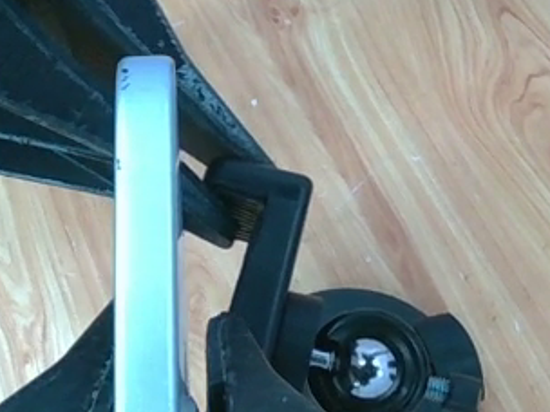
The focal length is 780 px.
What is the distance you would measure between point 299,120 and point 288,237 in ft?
0.82

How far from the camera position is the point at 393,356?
0.17 m

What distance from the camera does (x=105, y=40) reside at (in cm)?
15.8

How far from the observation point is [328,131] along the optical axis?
0.41 m

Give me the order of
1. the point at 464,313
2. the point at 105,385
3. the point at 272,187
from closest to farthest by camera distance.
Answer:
the point at 105,385 < the point at 272,187 < the point at 464,313

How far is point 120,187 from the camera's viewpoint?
0.307 feet

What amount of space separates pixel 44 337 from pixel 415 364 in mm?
264

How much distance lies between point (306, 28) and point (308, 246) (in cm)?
12.4

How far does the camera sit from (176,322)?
0.289 ft

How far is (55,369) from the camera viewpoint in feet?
0.34

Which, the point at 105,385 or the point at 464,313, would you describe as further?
the point at 464,313

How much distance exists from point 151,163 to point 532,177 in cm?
32.4

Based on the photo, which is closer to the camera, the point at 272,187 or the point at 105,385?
the point at 105,385

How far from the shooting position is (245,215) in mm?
177

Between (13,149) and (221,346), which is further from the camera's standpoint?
(13,149)

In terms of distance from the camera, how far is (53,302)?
39.4 cm

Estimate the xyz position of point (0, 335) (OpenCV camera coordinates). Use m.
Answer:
(-0.143, 0.067, 0.391)

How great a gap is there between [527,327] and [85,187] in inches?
9.72

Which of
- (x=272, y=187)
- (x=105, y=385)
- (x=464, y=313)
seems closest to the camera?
(x=105, y=385)

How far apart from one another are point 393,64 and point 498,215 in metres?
0.10

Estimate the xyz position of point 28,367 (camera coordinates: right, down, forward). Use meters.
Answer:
(-0.126, 0.082, 0.384)

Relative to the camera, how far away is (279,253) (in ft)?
0.54

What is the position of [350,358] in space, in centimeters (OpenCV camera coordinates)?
(1.6, 3.3, 16.9)
